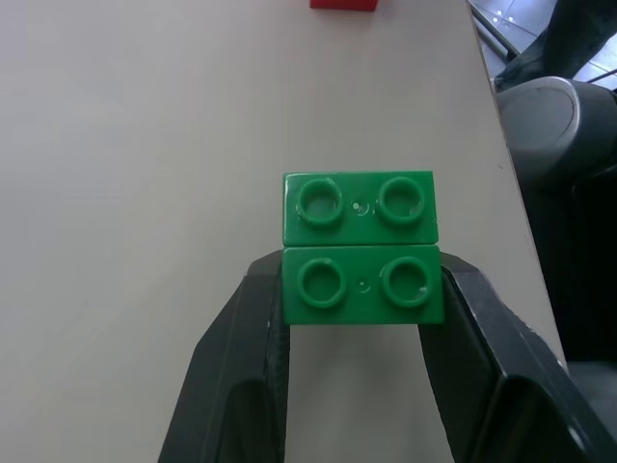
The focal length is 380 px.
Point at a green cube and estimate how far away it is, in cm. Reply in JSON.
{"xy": [337, 285], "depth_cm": 8.1}
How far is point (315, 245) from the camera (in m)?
0.083
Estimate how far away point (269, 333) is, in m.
0.067
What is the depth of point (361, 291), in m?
0.082
